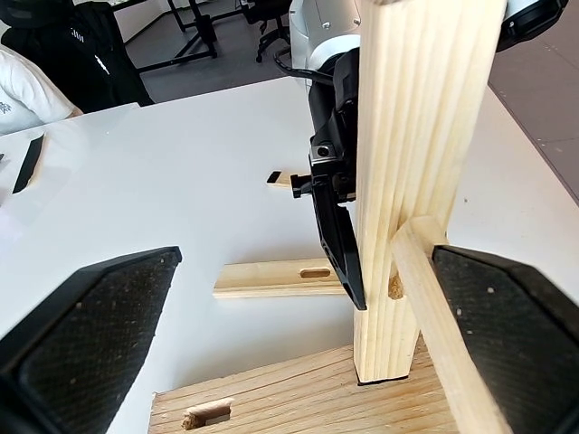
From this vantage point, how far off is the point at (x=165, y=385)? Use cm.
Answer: The point at (x=165, y=385) sits about 25.2 cm away.
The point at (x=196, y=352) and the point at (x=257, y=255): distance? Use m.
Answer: About 0.116 m, straight-line.
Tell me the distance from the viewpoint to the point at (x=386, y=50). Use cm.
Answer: About 8.2 cm.
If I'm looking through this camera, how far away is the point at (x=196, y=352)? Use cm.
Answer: The point at (x=196, y=352) sits about 26.5 cm away.
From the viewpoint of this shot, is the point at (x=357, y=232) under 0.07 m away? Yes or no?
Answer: no
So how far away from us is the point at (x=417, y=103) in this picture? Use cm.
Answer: That's 9.1 cm.
